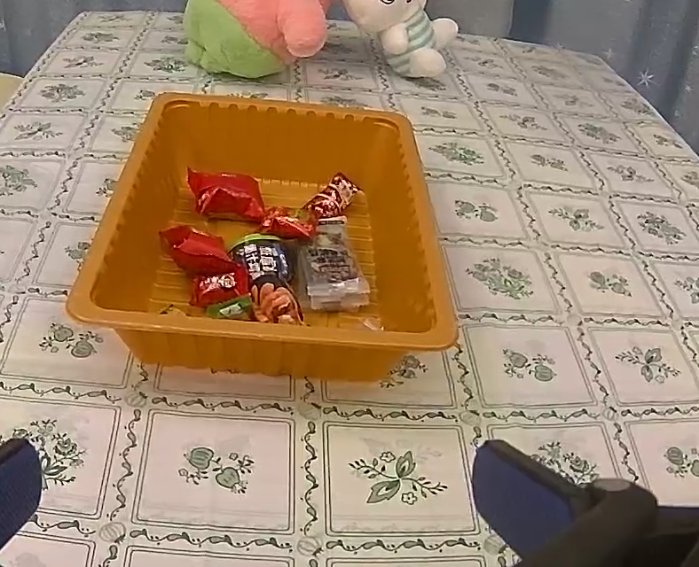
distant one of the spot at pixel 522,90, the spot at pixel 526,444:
the spot at pixel 522,90
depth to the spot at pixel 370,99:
27 inches
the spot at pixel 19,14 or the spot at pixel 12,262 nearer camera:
the spot at pixel 12,262
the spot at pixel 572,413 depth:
16 inches
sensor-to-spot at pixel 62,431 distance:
13 inches
